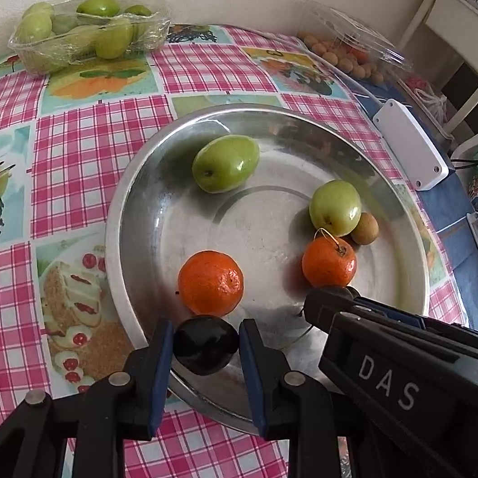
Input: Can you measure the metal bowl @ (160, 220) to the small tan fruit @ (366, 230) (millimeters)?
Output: Best guess: 154 millimeters.
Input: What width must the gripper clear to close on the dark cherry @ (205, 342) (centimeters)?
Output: 2.7 centimeters or so.
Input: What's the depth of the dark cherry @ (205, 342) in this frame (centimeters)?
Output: Around 11.4 centimeters.
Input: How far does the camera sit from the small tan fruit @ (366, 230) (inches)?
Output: About 7.4 inches.
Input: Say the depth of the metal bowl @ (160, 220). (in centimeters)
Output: Close to 18.0 centimeters.
